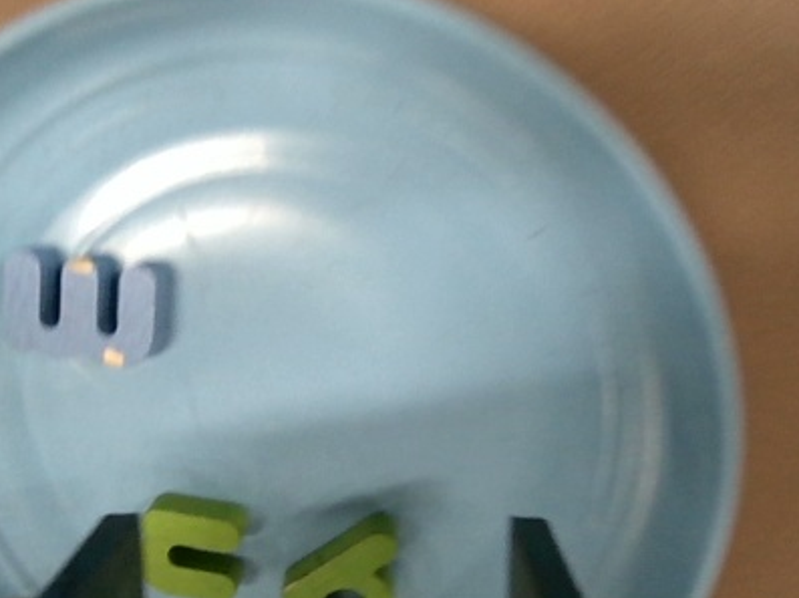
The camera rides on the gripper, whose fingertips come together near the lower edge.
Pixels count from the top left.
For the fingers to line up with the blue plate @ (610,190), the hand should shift 5.8 centimetres right.
